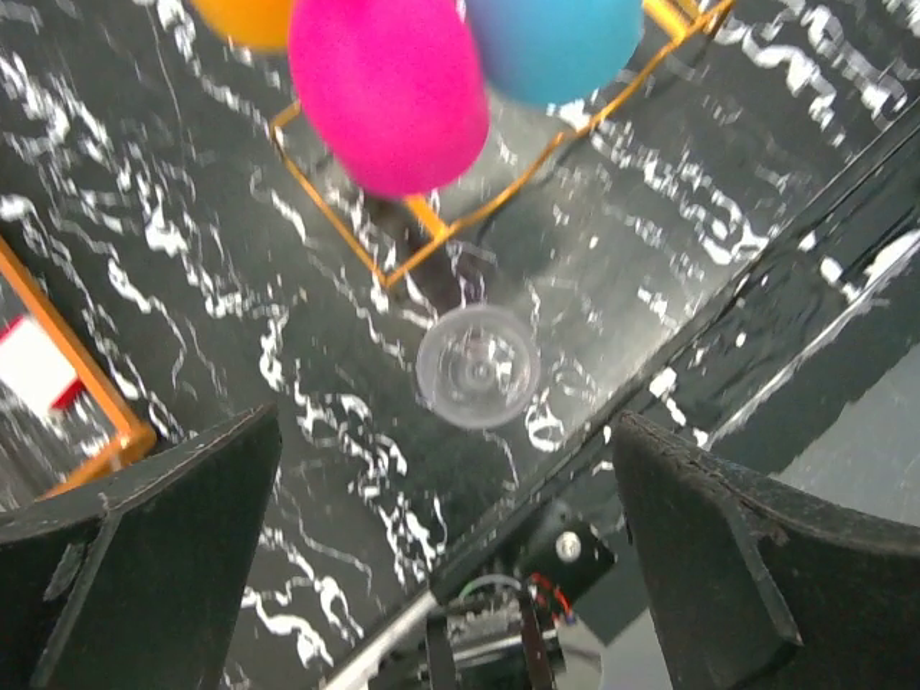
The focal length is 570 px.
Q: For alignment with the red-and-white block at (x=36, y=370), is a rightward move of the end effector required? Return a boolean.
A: false
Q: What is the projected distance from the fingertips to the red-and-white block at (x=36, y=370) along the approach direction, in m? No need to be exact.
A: 0.19 m
